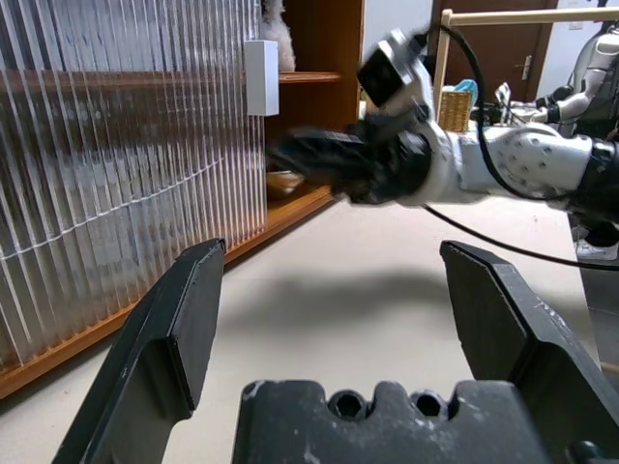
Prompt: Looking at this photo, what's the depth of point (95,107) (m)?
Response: 0.215 metres

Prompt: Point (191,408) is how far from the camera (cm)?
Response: 7.7 centimetres

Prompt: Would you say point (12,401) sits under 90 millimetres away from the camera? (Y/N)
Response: N

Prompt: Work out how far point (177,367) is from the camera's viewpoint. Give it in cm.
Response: 7.1 centimetres

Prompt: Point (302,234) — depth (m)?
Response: 0.425 metres

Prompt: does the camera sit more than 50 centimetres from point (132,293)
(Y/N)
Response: N

